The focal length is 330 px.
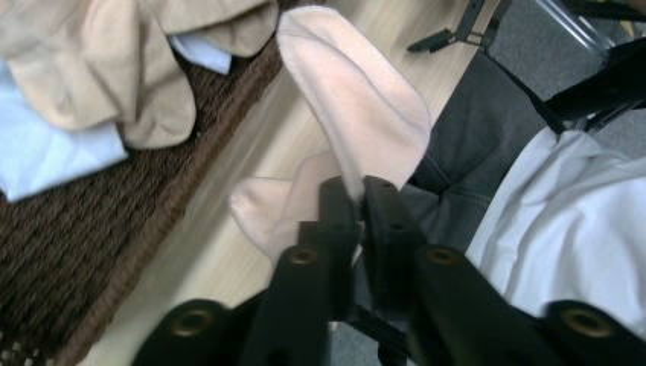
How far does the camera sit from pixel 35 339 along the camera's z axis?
0.768 ft

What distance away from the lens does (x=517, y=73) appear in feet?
3.847

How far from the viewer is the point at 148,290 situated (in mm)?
264

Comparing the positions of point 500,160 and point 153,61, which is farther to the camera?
point 500,160

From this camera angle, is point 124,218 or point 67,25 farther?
point 124,218

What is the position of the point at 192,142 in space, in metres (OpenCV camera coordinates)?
(-0.104, -0.032, 0.265)

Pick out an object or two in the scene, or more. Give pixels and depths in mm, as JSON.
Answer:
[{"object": "basket", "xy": [92, 235], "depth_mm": 249}]

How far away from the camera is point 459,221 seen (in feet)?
1.400

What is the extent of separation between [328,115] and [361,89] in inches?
0.82

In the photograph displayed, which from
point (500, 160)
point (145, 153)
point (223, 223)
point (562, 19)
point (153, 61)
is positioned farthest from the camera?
point (562, 19)

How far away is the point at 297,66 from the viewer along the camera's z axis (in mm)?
123

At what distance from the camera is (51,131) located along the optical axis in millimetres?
230

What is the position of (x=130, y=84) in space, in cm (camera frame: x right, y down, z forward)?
(-13.3, -6.8, 22.7)

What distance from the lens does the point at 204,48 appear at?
255 millimetres

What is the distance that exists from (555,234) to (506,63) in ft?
3.297

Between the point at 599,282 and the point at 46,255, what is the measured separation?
504mm

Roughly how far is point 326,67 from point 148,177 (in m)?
0.192

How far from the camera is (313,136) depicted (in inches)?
11.68
